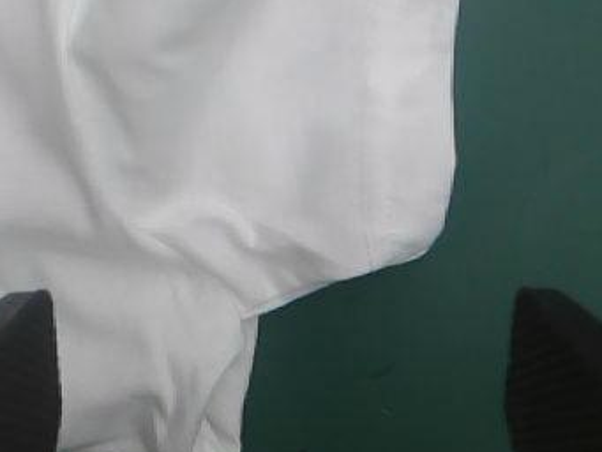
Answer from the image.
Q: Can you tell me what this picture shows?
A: A wrinkled white garment lies on a dark green surface, with two dark gripper fingers at the lower left and right edges.
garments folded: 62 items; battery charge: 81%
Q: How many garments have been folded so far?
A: So far, 62 garments have been folded.
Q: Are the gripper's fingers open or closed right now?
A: Open
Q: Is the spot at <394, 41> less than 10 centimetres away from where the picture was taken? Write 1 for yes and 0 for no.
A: 0
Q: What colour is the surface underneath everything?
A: Dark green
